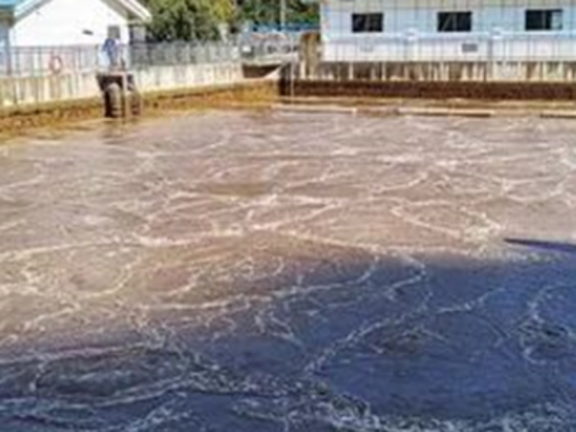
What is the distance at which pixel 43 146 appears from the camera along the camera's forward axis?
56.3ft

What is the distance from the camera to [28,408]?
18.6ft

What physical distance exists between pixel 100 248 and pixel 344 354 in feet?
12.6

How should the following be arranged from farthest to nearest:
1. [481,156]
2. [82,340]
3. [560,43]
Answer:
[560,43] → [481,156] → [82,340]

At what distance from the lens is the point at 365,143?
17.4 metres

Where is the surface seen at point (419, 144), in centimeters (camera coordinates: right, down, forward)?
(235, -127, 1708)

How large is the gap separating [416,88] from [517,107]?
10.3ft

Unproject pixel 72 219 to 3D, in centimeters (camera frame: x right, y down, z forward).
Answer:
(-240, 4, 1085)

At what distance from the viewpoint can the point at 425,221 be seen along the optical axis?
34.5 ft

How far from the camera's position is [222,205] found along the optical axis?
457 inches

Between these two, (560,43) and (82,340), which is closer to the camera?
(82,340)

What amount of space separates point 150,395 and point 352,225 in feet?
16.0

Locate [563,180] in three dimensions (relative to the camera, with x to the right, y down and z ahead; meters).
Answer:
(3.74, -0.48, 12.98)

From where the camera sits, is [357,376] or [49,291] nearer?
[357,376]

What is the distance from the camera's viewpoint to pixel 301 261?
8.84 meters

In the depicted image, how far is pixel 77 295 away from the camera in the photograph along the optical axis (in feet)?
25.9

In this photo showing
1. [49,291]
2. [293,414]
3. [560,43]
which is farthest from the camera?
[560,43]

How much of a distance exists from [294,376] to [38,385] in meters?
1.58

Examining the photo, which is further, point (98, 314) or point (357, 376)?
point (98, 314)

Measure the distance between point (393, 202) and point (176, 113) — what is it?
481 inches

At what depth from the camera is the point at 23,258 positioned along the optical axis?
30.0ft

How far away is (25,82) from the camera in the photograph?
63.9 ft

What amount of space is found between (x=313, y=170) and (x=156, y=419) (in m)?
9.04
